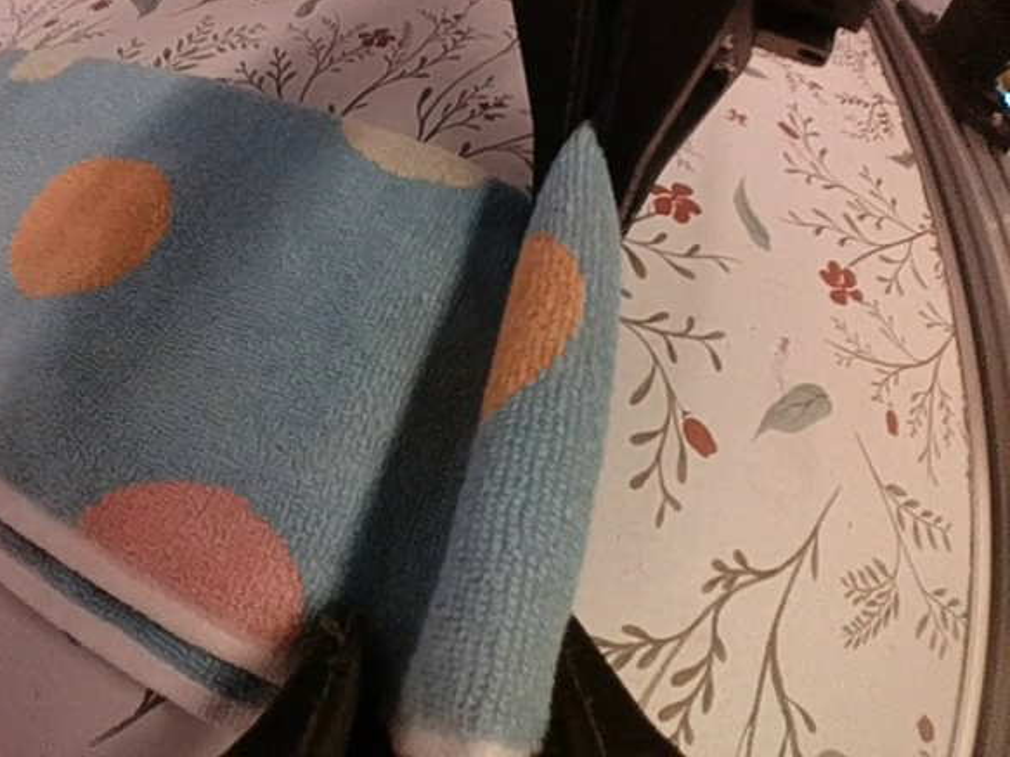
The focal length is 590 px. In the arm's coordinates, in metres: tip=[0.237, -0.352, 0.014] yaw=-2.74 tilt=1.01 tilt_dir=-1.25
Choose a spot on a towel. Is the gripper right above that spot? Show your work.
Towel: at (253, 368)
Going straight down, the gripper lands at: (452, 631)
Offset right in the picture ≈ -0.039 m
Offset up in the picture ≈ 0.046 m
Picture right, in the arm's axes = (cos(yaw), sin(yaw)) = (cos(-2.74), sin(-2.74)) = (-0.920, -0.391)
Picture up, in the arm's axes = (-sin(yaw), cos(yaw)) = (0.391, -0.920)
Move = offset right * picture right + offset up * picture up = -0.039 * (-0.920, -0.391) + 0.046 * (0.391, -0.920) = (0.054, -0.027) m
New position = tip + move = (0.237, -0.352) + (0.054, -0.027) = (0.291, -0.379) m
Length of the move = sqrt(0.054^2 + (-0.027)^2) = 0.060 m
Lined up (within 0.02 m)? 0.060 >= 0.02, so no
